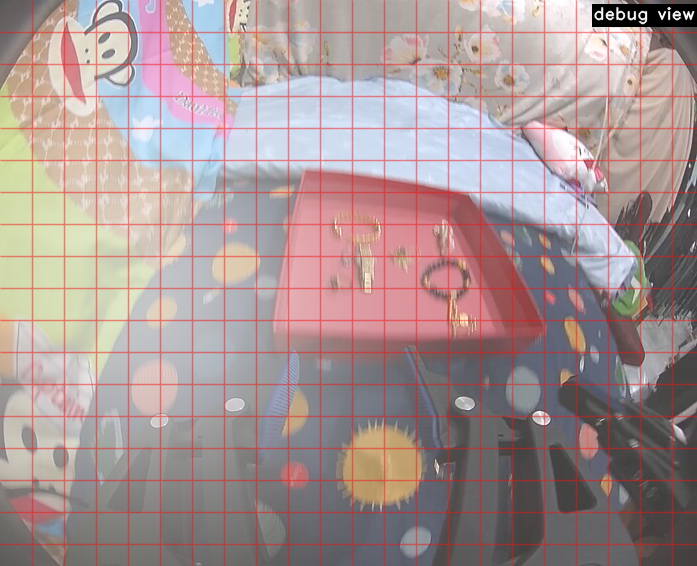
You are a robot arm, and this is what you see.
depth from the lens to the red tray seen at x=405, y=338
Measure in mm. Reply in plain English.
Judging by eye, the red tray seen at x=405, y=338 is 180 mm from the camera.

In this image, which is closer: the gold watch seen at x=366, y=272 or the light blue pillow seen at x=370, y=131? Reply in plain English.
Between the gold watch seen at x=366, y=272 and the light blue pillow seen at x=370, y=131, the one more in the foreground is the gold watch.

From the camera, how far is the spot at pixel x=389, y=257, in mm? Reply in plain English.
The spot at pixel x=389, y=257 appears at a camera distance of 302 mm.

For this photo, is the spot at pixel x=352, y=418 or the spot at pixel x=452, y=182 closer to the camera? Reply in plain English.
When the spot at pixel x=352, y=418 and the spot at pixel x=452, y=182 are compared by distance to the camera, the closer is the spot at pixel x=352, y=418.

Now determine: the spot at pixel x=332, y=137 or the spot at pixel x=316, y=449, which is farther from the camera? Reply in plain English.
When the spot at pixel x=332, y=137 and the spot at pixel x=316, y=449 are compared by camera distance, the farther is the spot at pixel x=332, y=137.

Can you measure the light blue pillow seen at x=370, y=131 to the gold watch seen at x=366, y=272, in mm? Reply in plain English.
Going straight from the light blue pillow seen at x=370, y=131 to the gold watch seen at x=366, y=272 covers 395 mm.

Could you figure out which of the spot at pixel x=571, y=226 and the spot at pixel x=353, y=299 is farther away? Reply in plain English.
Between the spot at pixel x=571, y=226 and the spot at pixel x=353, y=299, the more distant from the lens is the spot at pixel x=571, y=226.

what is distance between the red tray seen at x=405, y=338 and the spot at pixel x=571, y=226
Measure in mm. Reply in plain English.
Taking depth into account, the red tray seen at x=405, y=338 and the spot at pixel x=571, y=226 are 550 mm apart.

